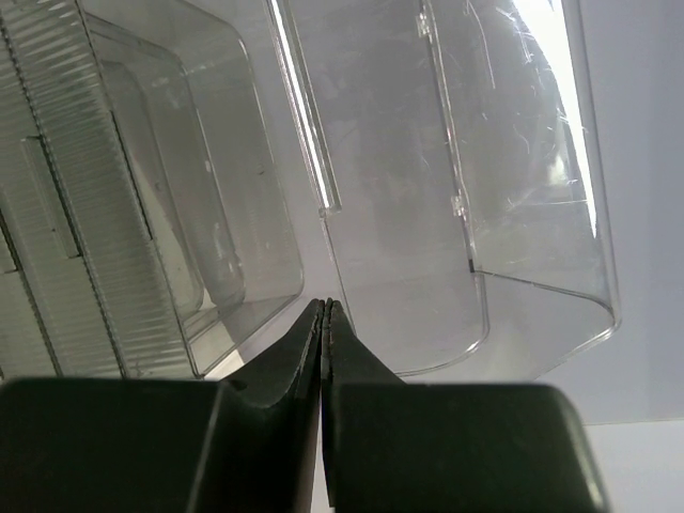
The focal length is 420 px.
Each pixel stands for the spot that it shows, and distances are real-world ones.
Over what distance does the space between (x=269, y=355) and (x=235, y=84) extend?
338mm

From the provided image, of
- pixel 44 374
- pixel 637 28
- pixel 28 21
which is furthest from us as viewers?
pixel 637 28

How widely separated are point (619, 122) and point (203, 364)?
1.204ft

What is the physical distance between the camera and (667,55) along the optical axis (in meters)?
0.317

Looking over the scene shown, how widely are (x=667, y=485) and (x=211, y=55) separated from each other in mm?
652

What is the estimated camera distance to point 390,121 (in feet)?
1.131

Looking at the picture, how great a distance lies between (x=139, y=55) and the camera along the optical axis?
0.347 meters

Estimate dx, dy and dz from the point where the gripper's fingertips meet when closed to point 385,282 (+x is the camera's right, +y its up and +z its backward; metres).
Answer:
(0.046, -0.002, -0.236)

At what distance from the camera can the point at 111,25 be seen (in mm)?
290

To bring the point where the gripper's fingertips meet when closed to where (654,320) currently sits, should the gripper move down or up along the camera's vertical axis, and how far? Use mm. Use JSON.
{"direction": "down", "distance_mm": 39}

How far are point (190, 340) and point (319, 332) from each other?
0.536ft

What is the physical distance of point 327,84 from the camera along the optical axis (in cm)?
34.4

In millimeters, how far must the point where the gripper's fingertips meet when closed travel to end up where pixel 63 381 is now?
116

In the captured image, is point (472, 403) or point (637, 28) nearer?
point (472, 403)

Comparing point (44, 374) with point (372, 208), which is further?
point (372, 208)

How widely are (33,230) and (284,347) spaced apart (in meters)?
0.229

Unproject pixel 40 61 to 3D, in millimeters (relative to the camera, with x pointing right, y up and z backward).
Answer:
(-160, 106, -219)

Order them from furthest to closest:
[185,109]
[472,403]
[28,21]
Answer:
[185,109] > [28,21] > [472,403]

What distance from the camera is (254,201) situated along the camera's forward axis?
15.70 inches

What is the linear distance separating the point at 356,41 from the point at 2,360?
0.347 meters

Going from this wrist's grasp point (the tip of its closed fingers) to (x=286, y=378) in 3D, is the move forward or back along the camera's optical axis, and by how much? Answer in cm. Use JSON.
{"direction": "back", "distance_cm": 7.0}

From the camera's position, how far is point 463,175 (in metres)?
0.357

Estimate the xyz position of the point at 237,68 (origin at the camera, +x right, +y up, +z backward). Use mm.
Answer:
(-92, 170, -365)

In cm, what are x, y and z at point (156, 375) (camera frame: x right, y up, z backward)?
(-11.2, -6.8, -25.1)

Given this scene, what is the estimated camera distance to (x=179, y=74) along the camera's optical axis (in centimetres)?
37.3

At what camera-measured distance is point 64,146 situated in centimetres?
22.8

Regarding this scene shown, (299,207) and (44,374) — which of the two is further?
(299,207)
